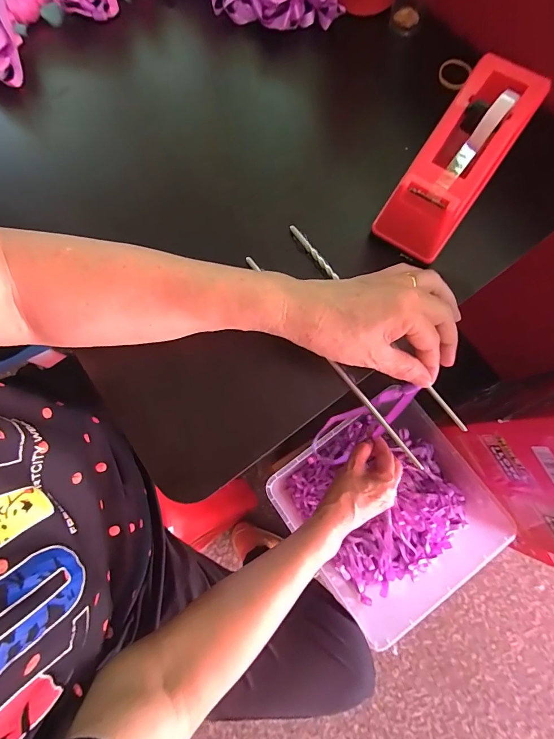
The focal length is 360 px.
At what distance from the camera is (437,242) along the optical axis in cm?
28.5

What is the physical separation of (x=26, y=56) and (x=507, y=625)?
1.436 meters

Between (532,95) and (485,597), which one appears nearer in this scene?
(532,95)

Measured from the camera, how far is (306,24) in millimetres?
383

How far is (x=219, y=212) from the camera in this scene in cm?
54.6

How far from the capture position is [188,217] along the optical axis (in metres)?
0.548

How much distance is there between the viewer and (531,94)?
0.274 meters

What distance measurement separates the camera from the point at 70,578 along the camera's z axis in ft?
0.817

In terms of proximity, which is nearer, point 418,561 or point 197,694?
point 197,694

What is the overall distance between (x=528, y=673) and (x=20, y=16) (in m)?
1.555

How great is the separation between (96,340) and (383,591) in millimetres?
640

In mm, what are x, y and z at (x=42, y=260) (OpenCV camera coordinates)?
(-165, -78, 255)

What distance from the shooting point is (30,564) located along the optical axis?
23.0 centimetres

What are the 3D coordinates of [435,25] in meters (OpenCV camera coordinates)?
(0.172, -0.373, 0.383)

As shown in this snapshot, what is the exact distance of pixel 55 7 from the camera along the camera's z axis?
0.395 m

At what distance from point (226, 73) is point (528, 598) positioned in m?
1.300

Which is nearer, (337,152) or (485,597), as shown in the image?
(337,152)

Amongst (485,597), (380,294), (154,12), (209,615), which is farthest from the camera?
(485,597)

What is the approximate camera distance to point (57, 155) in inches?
18.57

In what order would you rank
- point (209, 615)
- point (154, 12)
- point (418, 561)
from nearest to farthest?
point (209, 615) < point (154, 12) < point (418, 561)

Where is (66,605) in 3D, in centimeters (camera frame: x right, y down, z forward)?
(-13.5, 15.1, 23.9)

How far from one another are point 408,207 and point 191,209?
0.371 meters

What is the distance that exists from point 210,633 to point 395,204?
40.7cm
